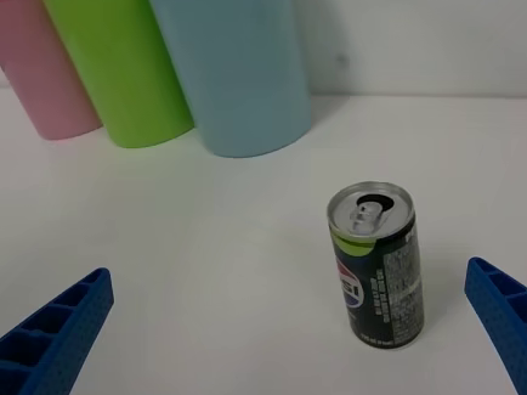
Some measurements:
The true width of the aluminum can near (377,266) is 1.9 inches.
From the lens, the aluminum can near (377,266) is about 10.8 inches away.
